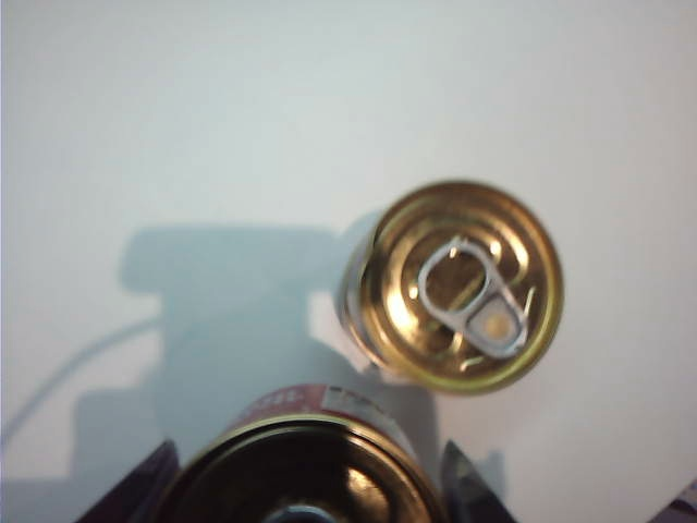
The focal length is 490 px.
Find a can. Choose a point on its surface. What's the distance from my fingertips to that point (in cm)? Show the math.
Where the fingertips would meet: at (309, 461), depth ≈ 9.5 cm
Can: at (451, 294), depth ≈ 12.6 cm
Ahead = object depth - fingertip depth = 12.6 - 9.5 = 3.1 cm
Right of the fingertips ≈ 3.3 cm
Down from the fingertips ≈ -3.0 cm
Distance = √(ahead² + right² + down²) = √(3.1² + 3.3² + (-3.0)²) = 5.4 cm
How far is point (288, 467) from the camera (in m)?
0.09
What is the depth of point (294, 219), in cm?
19.5
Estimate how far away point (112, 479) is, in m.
0.18
